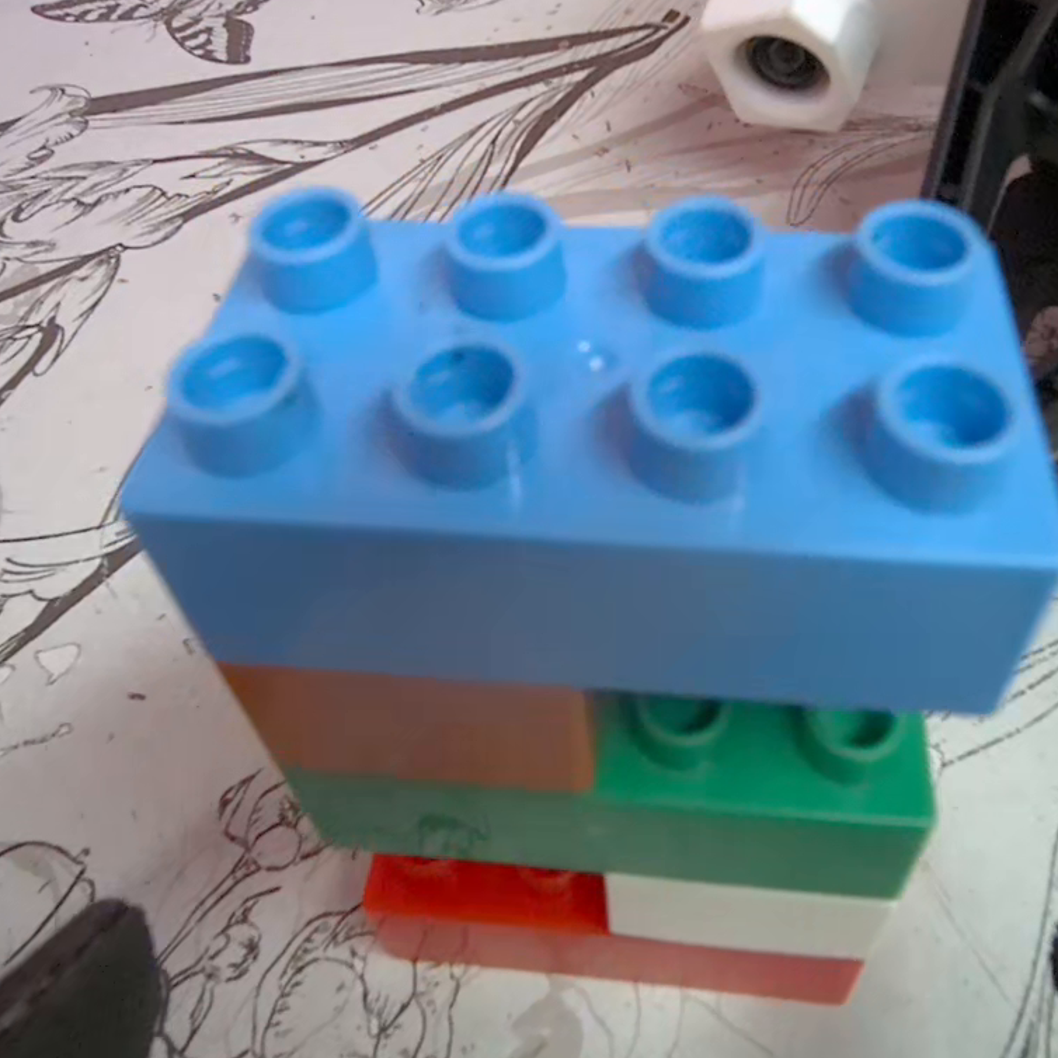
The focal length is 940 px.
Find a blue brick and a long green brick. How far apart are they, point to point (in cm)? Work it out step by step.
Blue brick: pixel (525, 451), depth: about 6.5 cm
Long green brick: pixel (750, 796), depth: about 8.9 cm
Offset in the image plane: about 3.6 cm
Depth offset = 8.9 - 6.5 = 2.4 cm
Distance = sqrt(offset in the image plane^2 + depth offset^2) = sqrt(3.6^2 + 2.4^2) = 4.3 cm
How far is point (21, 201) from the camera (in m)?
0.261
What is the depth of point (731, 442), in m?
0.061
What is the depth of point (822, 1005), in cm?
13.1
